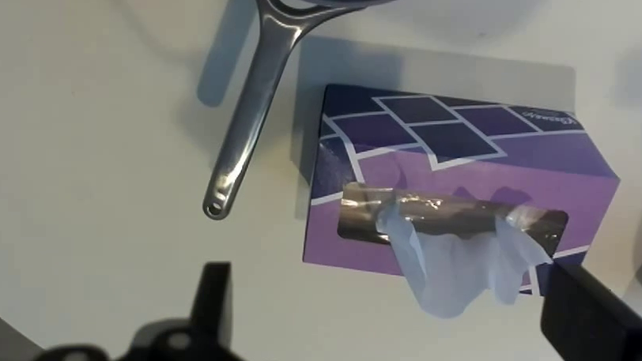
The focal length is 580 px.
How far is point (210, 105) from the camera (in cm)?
57.1
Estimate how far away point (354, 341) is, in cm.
72.3
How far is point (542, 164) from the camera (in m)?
0.440
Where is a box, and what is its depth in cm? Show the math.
Position in the image: (504, 153)
Opposite edges: (314, 173), (607, 206)
Span in pixels = √((607 − 314)² + (206 − 173)²) = 295 px
Actual span ≈ 22.5 cm
Depth = focal length × actual span ÷ span in pixels = 580 × 22.5 ÷ 295 = 44.2 cm
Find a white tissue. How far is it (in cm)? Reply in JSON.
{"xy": [454, 266], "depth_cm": 43.2}
